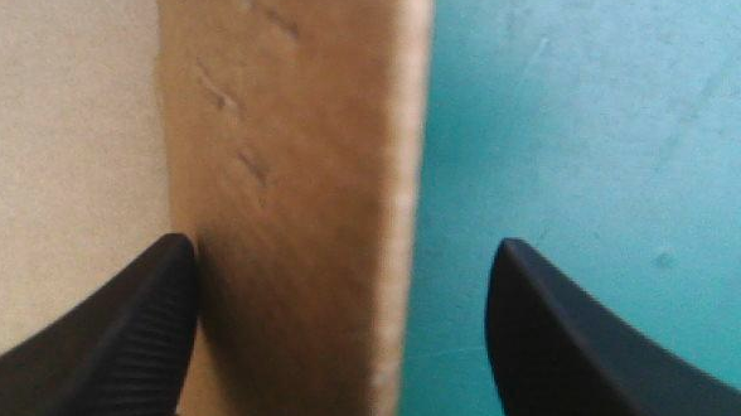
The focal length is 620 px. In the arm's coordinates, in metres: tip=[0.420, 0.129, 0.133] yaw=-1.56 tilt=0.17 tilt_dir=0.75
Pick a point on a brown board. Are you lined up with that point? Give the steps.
Brown board: pixel (275, 197)
Going straight down, the gripper lands at: (342, 280)
Offset right in the image ≈ -0.009 m
Offset up in the image ≈ 0.025 m
Image right, in the arm's axes = (cos(yaw), sin(yaw)) = (cos(-1.56), sin(-1.56)) = (0.011, -1.000)
Image up, in the arm's axes = (-sin(yaw), cos(yaw)) = (1.000, 0.011)
Move = offset right × image right + offset up × image up = -0.009 × (0.011, -1.000) + 0.025 × (1.000, 0.011) = (0.025, 0.009) m
Goal = tip + move = (0.420, 0.129) + (0.025, 0.009) = (0.445, 0.138) m
Length of the move = √(0.025² + 0.009²) = 0.027 m
Lined up (within 0.02 m)? 0.027 ≥ 0.02, so no
